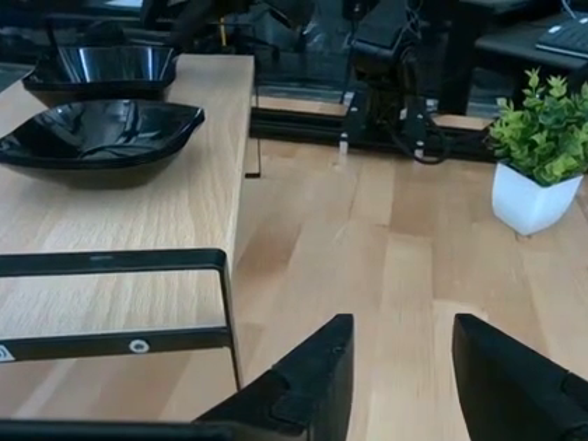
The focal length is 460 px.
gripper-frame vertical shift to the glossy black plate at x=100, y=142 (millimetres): 30 up
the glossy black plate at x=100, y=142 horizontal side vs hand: left
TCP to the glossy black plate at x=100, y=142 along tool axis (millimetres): 161
